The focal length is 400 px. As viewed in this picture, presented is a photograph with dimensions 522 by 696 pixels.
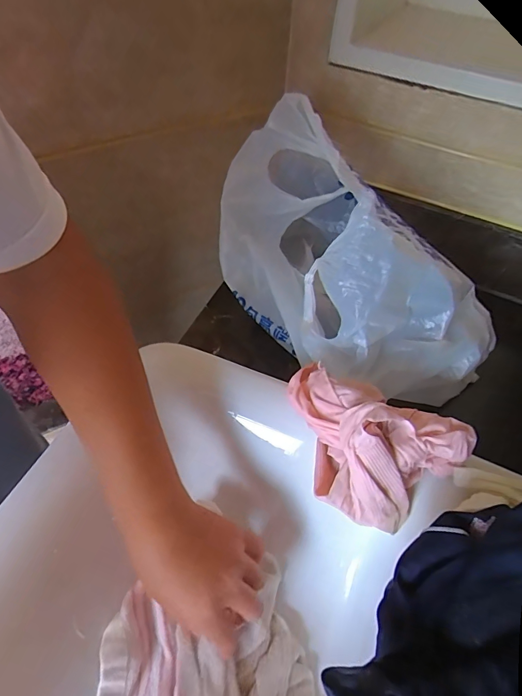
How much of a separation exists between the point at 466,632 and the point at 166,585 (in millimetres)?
187

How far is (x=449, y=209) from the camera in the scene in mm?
583

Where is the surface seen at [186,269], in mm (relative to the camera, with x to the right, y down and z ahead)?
(-134, -141, 711)

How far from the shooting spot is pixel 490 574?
213 mm

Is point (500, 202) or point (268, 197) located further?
point (500, 202)

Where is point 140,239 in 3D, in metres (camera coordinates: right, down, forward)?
(-0.209, -0.189, 0.690)

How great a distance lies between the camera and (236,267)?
0.506 metres

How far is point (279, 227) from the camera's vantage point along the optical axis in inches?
19.91

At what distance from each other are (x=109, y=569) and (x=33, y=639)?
0.246ft

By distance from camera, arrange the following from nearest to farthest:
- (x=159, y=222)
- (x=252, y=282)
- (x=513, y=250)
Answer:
1. (x=252, y=282)
2. (x=513, y=250)
3. (x=159, y=222)

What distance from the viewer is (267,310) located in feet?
1.569

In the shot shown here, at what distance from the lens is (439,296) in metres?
0.388

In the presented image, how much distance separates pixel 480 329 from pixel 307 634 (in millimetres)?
353

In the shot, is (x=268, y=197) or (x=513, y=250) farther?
(x=513, y=250)

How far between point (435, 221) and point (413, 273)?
10.70 inches

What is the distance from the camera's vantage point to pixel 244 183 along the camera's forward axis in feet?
1.601

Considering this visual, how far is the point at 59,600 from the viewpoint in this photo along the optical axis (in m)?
0.360

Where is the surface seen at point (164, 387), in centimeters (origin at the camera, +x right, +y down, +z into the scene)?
(-9.5, 3.8, 38.9)

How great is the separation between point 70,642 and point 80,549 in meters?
0.073

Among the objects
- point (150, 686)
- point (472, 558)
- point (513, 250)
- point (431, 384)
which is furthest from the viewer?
point (513, 250)

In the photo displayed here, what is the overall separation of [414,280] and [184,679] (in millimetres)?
394

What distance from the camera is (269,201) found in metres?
0.501

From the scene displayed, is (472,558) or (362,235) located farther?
(362,235)
